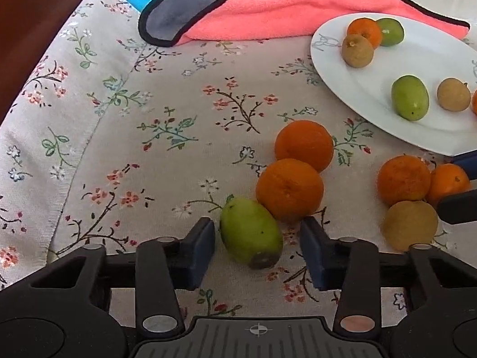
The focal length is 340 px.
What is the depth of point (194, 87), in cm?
25.1
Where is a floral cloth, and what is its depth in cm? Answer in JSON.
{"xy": [180, 126], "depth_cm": 22.1}
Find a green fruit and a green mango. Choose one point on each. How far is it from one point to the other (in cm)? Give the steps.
Green fruit: pixel (250, 232), depth ≈ 14.7 cm
Green mango: pixel (393, 32), depth ≈ 29.1 cm
Difference across the image ≈ 19.6 cm
Depth difference = 29.1 - 14.7 = 14.4 cm
Distance = √(difference across the image² + depth difference²) = √(19.6² + 14.4²) = 24.3 cm
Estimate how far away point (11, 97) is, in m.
0.18
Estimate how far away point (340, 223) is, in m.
0.18
